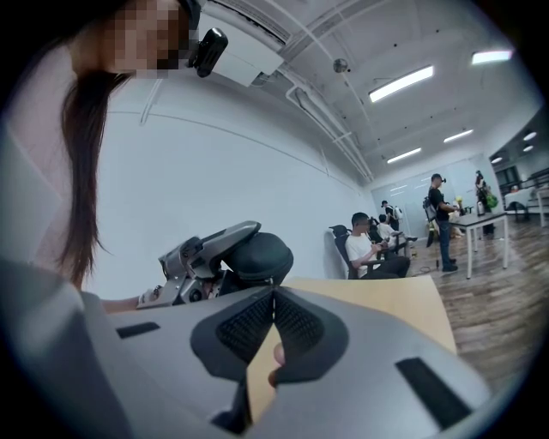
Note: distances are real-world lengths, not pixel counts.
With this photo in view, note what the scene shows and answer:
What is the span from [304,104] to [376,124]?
3043 mm

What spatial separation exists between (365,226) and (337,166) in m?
2.03

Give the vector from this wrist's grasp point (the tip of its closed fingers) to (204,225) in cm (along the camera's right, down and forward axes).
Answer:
(-43.9, -3.2, 65.1)

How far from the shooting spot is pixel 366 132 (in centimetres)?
293.7

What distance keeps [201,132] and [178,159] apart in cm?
33.6

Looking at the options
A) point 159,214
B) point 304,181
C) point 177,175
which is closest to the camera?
point 159,214

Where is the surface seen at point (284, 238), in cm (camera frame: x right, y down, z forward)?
(8.4, 14.7, 116.3)

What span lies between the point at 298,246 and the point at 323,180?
4.449ft

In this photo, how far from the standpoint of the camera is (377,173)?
4.09 m

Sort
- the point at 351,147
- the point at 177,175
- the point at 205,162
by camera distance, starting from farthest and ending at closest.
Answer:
1. the point at 351,147
2. the point at 205,162
3. the point at 177,175

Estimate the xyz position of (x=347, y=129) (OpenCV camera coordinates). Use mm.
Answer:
(1950, -2516, 2746)

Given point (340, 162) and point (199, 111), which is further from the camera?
point (340, 162)

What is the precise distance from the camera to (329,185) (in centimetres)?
216.3

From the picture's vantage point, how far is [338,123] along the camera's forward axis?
5.538ft

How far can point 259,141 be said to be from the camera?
4.136 ft

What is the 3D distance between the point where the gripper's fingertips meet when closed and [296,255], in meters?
1.16

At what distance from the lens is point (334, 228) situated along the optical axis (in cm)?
162.1

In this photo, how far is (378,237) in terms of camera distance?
2227mm

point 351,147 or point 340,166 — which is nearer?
point 351,147

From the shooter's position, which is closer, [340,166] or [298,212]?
[298,212]

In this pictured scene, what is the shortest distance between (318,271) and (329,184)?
1.54 m

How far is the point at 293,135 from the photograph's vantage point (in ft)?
5.88

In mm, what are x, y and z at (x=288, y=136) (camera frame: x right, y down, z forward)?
(198, -1261, 1683)

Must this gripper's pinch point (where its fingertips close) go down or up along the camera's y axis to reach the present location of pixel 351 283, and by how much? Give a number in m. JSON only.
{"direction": "down", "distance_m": 0.337}

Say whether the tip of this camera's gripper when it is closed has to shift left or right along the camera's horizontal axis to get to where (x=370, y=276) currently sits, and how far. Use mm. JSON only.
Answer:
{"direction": "right", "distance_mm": 952}

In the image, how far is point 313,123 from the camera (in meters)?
2.31

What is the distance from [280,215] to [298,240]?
328mm
